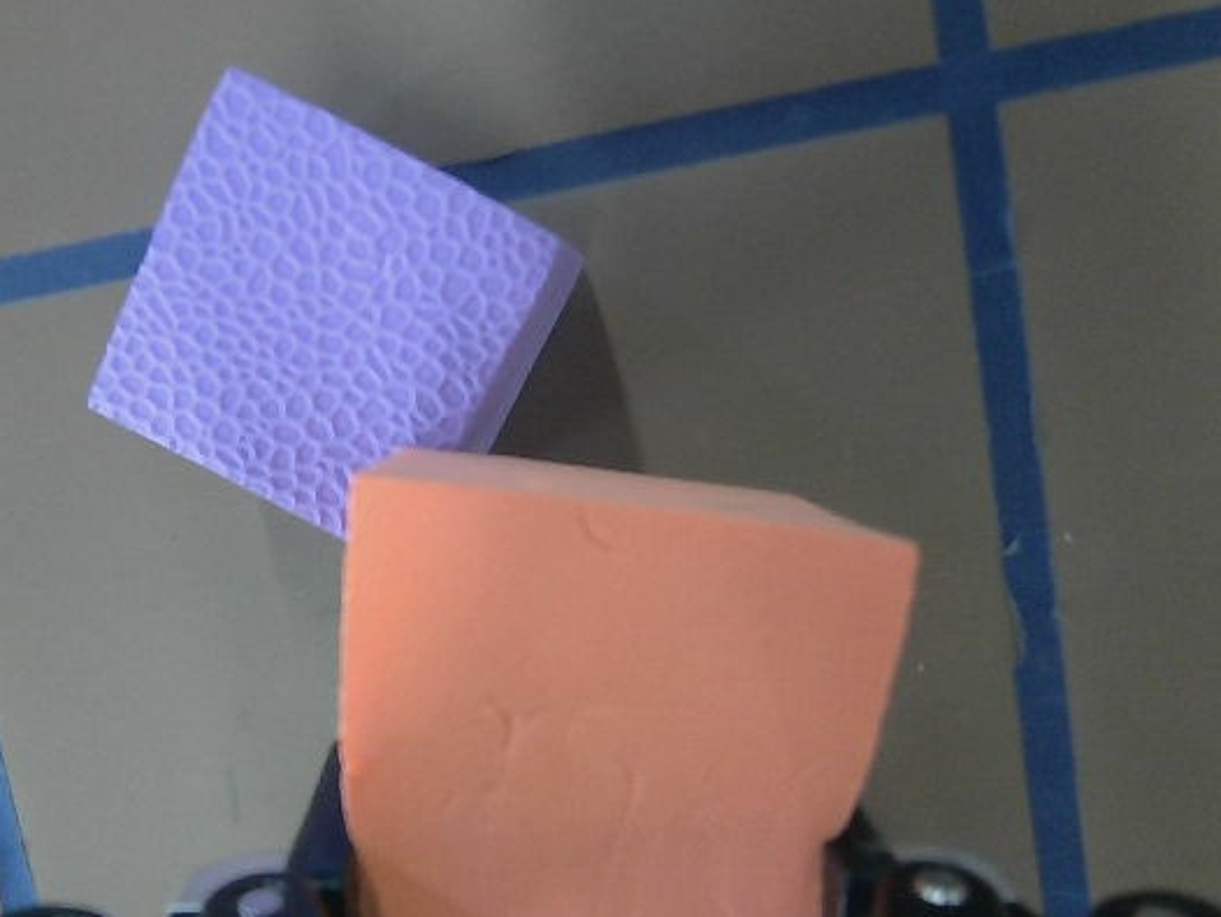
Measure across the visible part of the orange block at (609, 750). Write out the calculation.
Physical size ~ 6.2 cm
Endpoints: (340, 718), (865, 782)
Size in the image = sqrt((865 - 340)**2 + (782 - 718)**2) = 529 px
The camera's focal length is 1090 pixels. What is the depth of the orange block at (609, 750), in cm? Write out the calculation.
Depth = focal length * physical size / size in the image = 1090 * 6.2 / 529 = 12.8 cm
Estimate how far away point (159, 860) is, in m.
0.258
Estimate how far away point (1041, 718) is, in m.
0.235
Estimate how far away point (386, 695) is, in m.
0.128
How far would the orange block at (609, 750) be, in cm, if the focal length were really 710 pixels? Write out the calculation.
Depth = focal length * physical size / size in the image = 710 * 6.2 / 529 = 8.3 cm
